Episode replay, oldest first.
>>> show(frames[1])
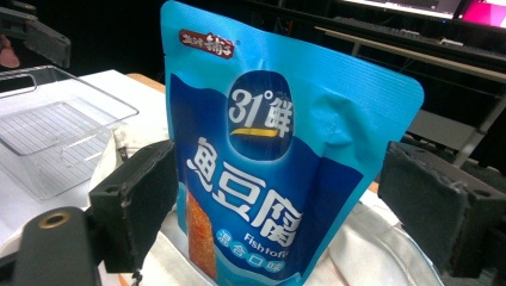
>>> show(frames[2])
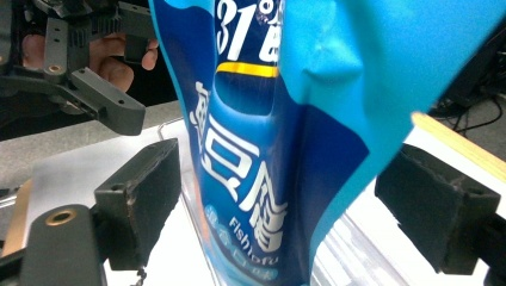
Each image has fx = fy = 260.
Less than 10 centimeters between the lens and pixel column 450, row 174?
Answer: yes
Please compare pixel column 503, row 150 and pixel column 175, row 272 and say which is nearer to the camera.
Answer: pixel column 175, row 272
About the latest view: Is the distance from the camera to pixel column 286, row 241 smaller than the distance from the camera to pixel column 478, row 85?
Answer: yes
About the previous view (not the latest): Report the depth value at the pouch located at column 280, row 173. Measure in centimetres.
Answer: 17.8 centimeters
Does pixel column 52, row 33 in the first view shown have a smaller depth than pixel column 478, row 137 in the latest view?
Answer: yes
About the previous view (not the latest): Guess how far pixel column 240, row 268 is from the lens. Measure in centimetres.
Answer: 21.0 centimeters
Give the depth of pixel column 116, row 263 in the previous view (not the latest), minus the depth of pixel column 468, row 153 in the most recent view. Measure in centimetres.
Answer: -28.8 centimeters
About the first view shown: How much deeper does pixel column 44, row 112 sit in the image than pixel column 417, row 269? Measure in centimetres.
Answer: 26.8 centimeters
